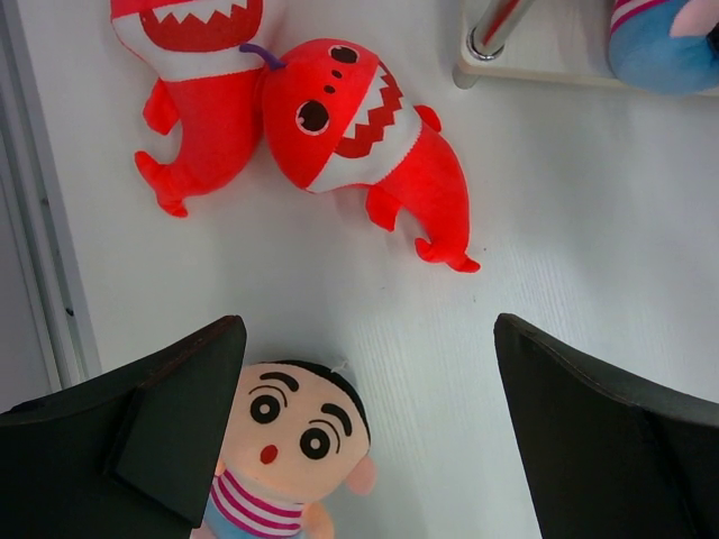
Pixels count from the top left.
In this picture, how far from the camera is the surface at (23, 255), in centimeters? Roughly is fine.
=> ~42 centimeters.
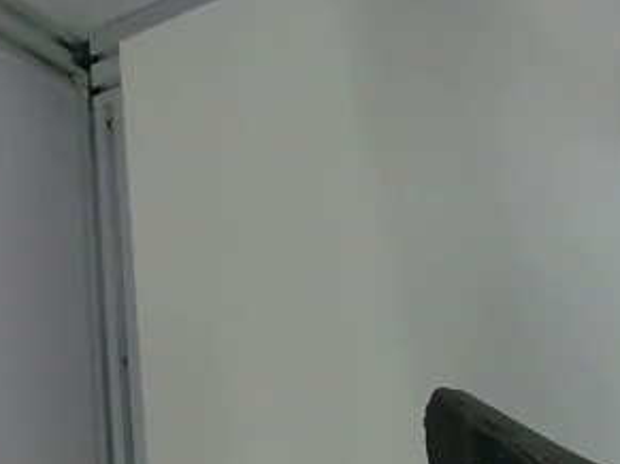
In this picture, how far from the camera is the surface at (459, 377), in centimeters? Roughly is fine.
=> ~50 centimeters.
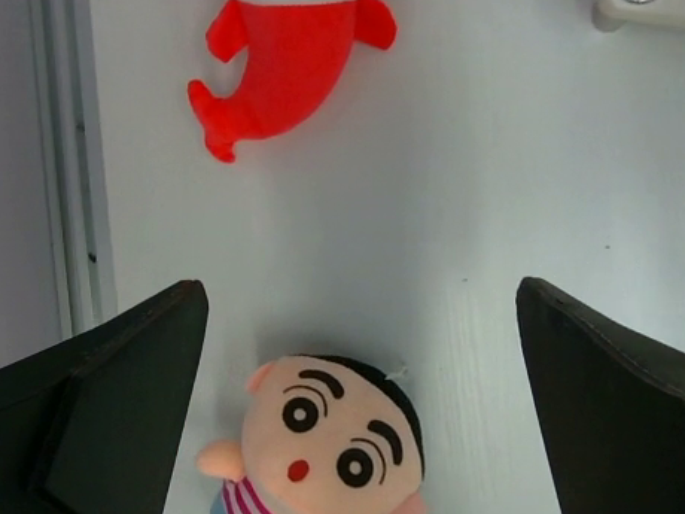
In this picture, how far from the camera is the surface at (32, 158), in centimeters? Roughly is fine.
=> ~48 centimeters.
